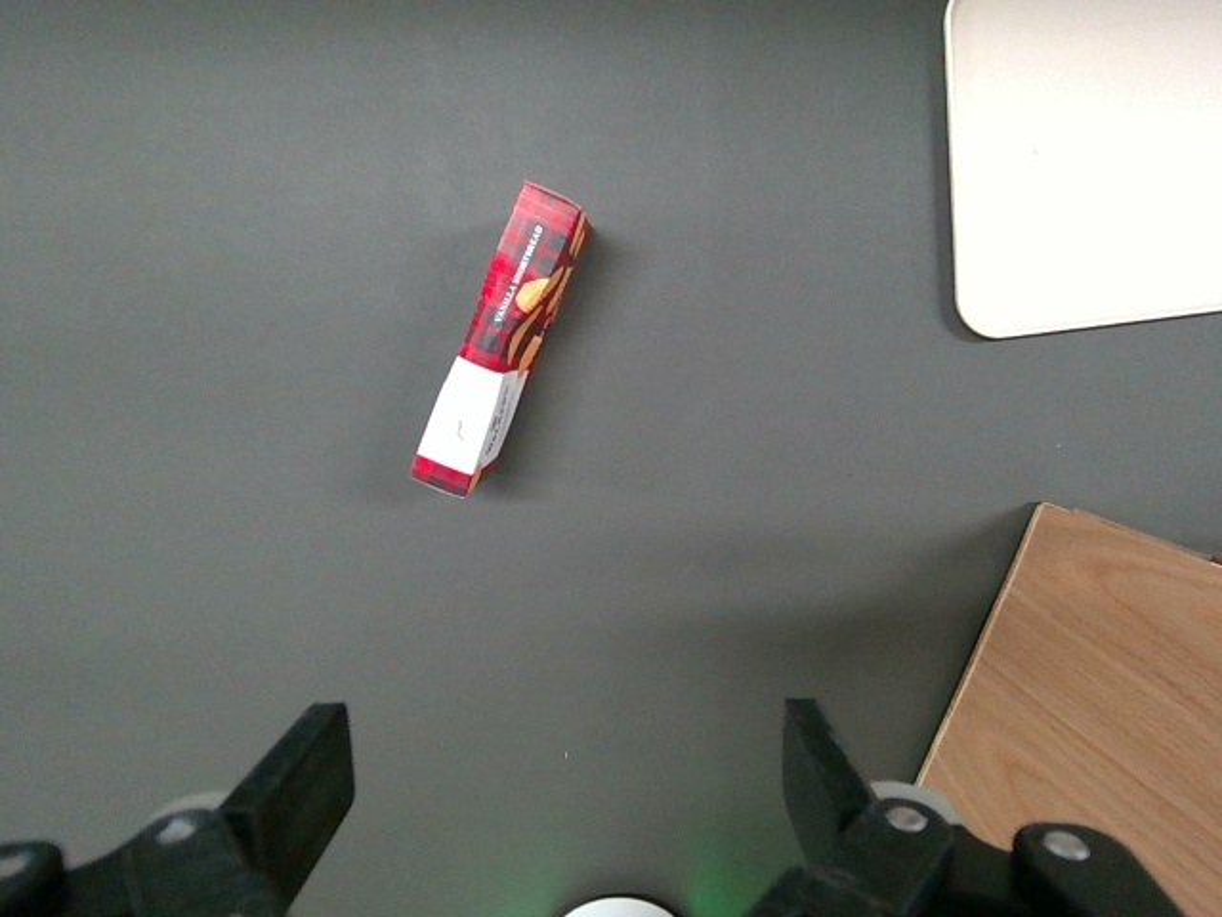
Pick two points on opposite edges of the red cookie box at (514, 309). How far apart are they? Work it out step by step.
Real span ≈ 20.7 cm
Endpoints: (443, 490), (560, 195)
Span in pixels = √((560 − 443)² + (490 − 195)²) = 317 px
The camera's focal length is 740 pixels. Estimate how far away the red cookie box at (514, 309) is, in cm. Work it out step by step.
Depth = focal length × real span ÷ span in pixels = 740 × 20.7 ÷ 317 = 48.3 cm
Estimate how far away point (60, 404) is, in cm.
59.2
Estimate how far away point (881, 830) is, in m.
0.100
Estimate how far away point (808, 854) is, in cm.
13.0
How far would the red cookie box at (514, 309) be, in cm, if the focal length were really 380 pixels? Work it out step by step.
Depth = focal length × real span ÷ span in pixels = 380 × 20.7 ÷ 317 = 24.8 cm
